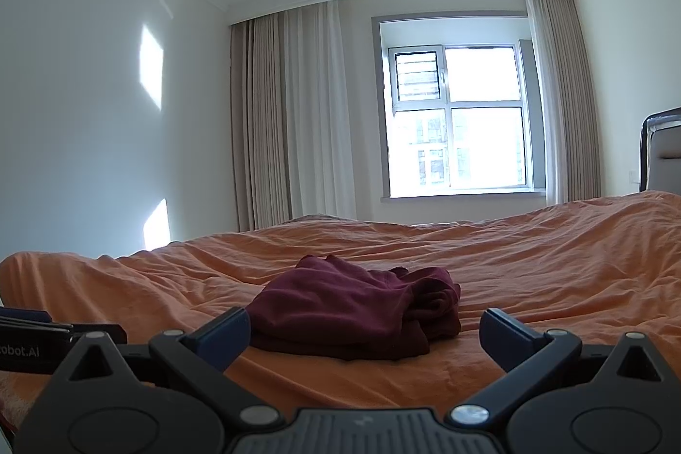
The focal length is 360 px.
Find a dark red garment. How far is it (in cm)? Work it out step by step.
Position in the image: (330, 306)
Endpoints: (255, 298), (459, 321)
Apparent span = sqrt((459 - 255)^2 + (321 - 298)^2) = 205 px
Physical span: about 23.0 cm
Distance = focal length * physical span / apparent span = 360 * 23.0 / 205 = 40.4 cm
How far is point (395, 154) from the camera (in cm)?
328.9
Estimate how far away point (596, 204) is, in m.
0.94
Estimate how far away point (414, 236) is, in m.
1.01
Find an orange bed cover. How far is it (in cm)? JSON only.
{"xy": [650, 263], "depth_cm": 49.3}
